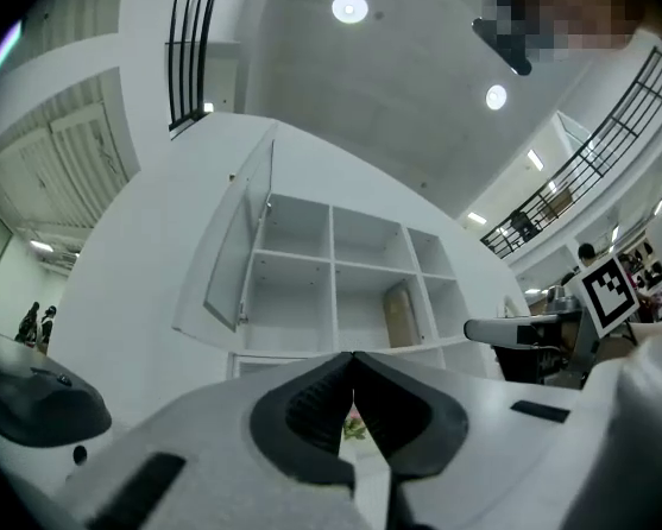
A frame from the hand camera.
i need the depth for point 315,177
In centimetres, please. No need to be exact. 133 centimetres
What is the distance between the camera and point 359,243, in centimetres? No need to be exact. 104 centimetres
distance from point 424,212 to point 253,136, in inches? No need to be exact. 73 inches
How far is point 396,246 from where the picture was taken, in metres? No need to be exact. 0.93 metres
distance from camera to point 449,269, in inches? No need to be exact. 34 inches
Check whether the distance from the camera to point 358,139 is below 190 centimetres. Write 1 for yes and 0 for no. 0
